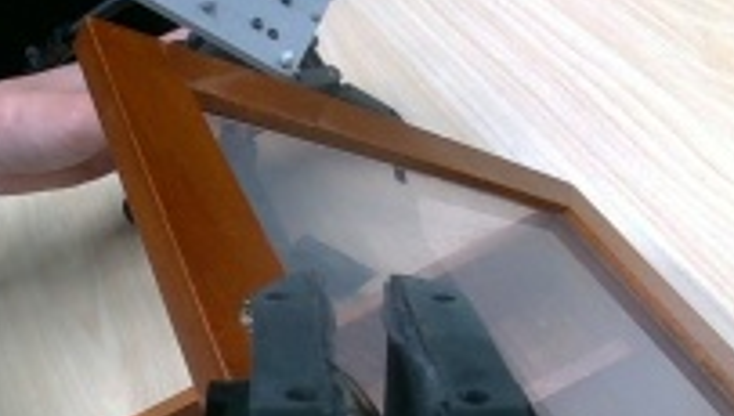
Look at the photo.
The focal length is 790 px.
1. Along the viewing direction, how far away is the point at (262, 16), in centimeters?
31.6cm
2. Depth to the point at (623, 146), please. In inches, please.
15.7in
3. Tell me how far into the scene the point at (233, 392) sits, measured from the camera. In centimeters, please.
8.8cm
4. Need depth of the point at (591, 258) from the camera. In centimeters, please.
31.4cm
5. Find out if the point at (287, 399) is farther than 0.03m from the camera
yes
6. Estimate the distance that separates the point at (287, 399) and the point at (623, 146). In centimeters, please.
35.0cm
